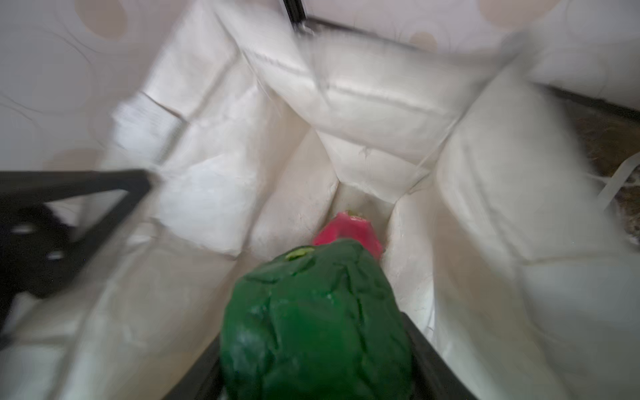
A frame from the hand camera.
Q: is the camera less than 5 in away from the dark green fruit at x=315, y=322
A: yes
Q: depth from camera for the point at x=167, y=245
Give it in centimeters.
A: Roughly 19.7 cm.
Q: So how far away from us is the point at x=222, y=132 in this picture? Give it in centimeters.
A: It's 16.6 cm away.
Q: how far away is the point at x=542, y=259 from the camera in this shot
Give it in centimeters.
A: 7.8 cm from the camera.
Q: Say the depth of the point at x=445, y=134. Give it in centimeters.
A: 10.5 cm or so.
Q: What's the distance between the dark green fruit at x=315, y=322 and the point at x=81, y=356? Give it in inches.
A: approx 6.8 in
